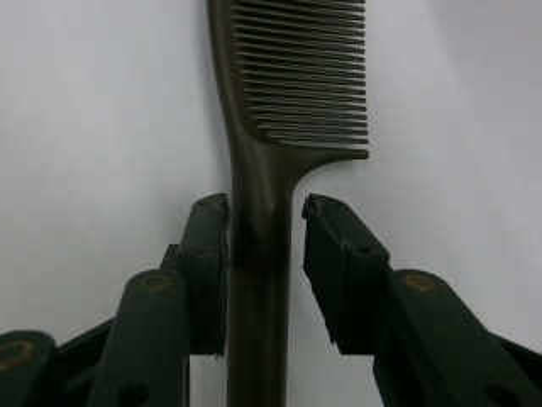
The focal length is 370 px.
The segment joining the comb near (x=276, y=128) and the spot at pixel (x=168, y=73) has a length of 0.043 m.
The picture puts the comb near (x=276, y=128) at a depth of 0.094 m.
The range from the camera to the spot at pixel (x=317, y=124) is 0.097 m.
The vector from the spot at pixel (x=205, y=250) to the spot at pixel (x=449, y=277) has a length of 0.106 m.
From the viewpoint of this photo, the spot at pixel (x=449, y=277) is 0.141 m away.
The depth of the spot at pixel (x=168, y=73) is 0.112 m.
Of the two, the spot at pixel (x=266, y=73) and the spot at pixel (x=202, y=117), the one nearest the camera is the spot at pixel (x=266, y=73).
The picture puts the spot at pixel (x=205, y=250) at a depth of 0.071 m.
